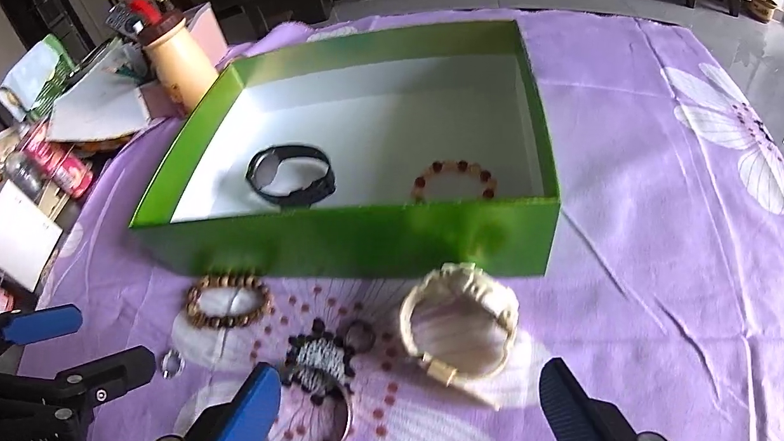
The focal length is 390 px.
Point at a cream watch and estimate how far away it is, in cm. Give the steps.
Position in the image: (455, 280)
Endpoints: (428, 373), (491, 277)
Size in the image = √((491 - 428)² + (373 - 277)²) = 115 px
Physical size ≈ 5.8 cm
Depth = focal length · physical size / size in the image = 390 · 5.8 / 115 = 19.7 cm
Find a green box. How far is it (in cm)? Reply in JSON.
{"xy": [392, 102], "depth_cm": 34.4}
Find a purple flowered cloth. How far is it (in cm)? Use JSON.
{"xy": [688, 297], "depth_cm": 20.5}
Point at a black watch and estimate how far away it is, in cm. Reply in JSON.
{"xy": [265, 165], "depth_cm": 29.7}
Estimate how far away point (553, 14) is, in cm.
41.5
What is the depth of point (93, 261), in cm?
32.0
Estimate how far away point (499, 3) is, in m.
1.349
